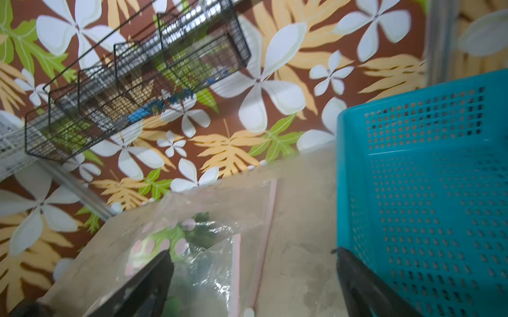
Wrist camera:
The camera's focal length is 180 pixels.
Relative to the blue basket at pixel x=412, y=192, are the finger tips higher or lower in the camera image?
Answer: Lower
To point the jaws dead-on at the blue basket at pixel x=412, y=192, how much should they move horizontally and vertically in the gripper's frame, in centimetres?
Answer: Right by 26.1 cm / down by 9.1 cm
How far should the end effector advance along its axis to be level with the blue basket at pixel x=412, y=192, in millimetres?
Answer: Approx. 178 mm
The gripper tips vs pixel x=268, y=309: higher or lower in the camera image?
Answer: Higher
